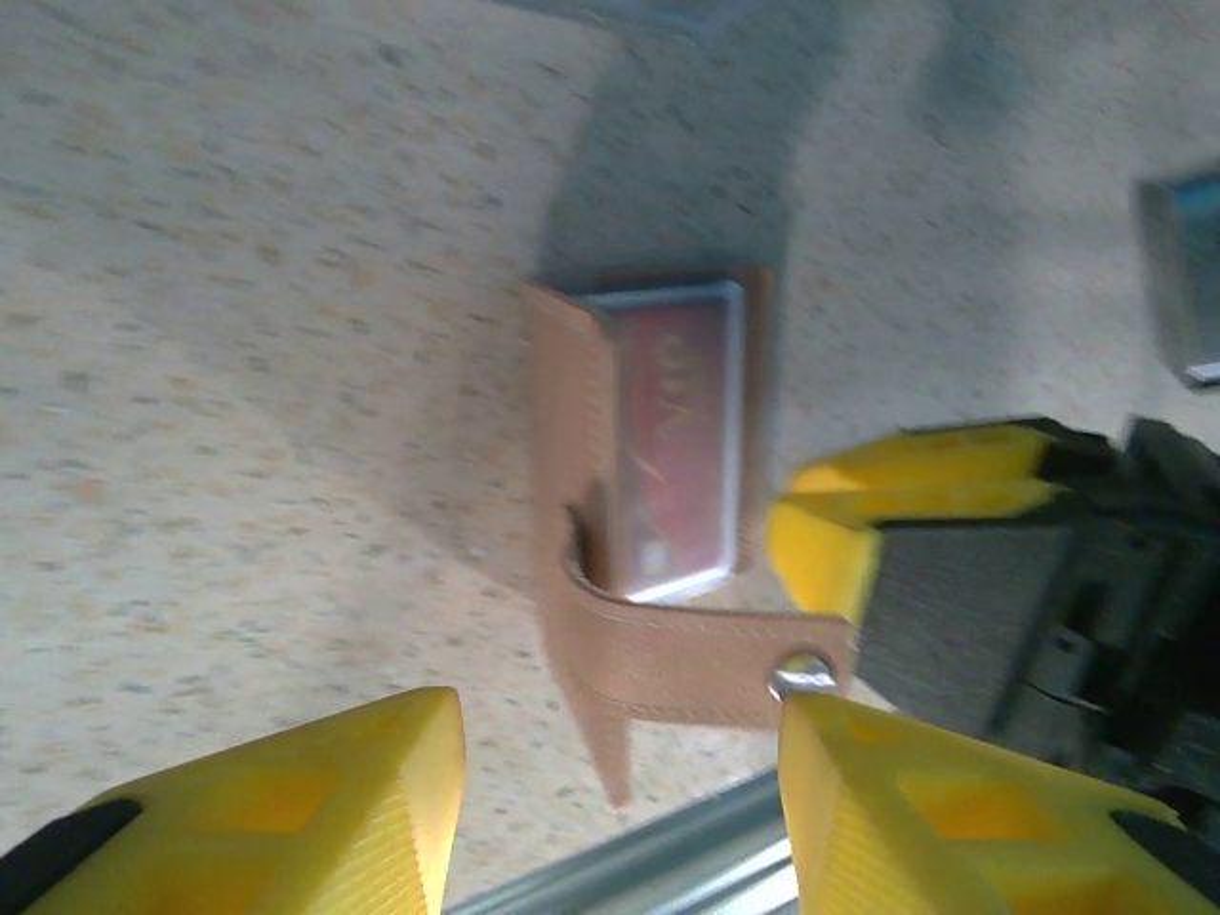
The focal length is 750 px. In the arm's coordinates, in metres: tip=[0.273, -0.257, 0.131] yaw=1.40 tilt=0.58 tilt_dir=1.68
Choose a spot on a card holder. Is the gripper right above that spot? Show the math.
Card holder: pixel (630, 662)
Going straight down, the gripper lands at: (375, 465)
Gap right in the image ~ 0.019 m
Gap up in the image ~ -0.013 m
Image right, in the arm's axes = (cos(yaw), sin(yaw)) = (cos(1.40), sin(1.40)) = (0.170, 0.985)
Image up, in the arm's axes = (-sin(yaw), cos(yaw)) = (-0.985, 0.170)
Move = gap right * image right + gap up * image up = 0.019 * (0.170, 0.985) + (-0.013) * (-0.985, 0.170) = (0.016, 0.017) m
New position = tip + move = (0.273, -0.257) + (0.016, 0.017) = (0.289, -0.240) m
Length of the move = sqrt(0.016**2 + 0.017**2) = 0.023 m
Lined up (within 0.02 m)? 0.023 >= 0.02, so no
